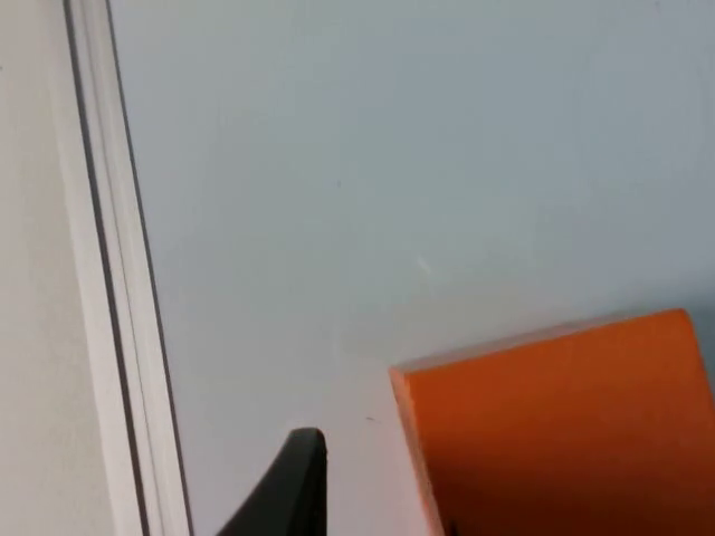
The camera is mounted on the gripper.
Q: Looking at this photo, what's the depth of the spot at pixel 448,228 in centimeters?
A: 17.6 cm
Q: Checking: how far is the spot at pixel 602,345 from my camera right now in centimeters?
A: 12.0 cm
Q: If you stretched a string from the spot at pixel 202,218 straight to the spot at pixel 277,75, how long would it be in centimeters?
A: 4.3 cm
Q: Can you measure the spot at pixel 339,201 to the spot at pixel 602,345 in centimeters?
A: 8.1 cm
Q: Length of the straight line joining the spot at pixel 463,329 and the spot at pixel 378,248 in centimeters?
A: 3.0 cm
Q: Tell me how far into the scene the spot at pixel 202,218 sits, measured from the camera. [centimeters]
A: 17.5 cm
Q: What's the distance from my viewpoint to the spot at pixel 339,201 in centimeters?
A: 17.7 cm
